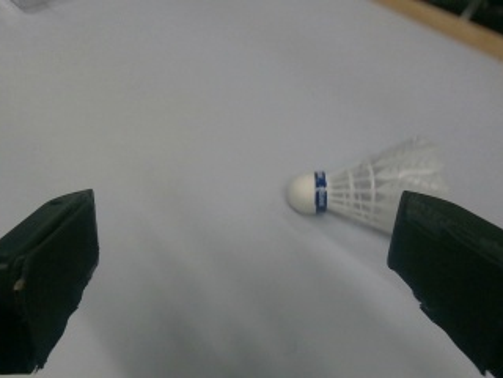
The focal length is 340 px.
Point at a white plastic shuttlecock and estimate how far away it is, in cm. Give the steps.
Position in the image: (357, 192)
Opposite edges: (358, 164), (380, 229)
Apparent span = √((380 - 358)² + (229 - 164)²) = 69 px
Physical span ≈ 3.9 cm
Distance = focal length × physical span / apparent span = 340 × 3.9 / 69 = 19.2 cm
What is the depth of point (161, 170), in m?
0.234
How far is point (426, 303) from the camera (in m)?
0.075
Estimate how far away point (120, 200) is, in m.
0.219
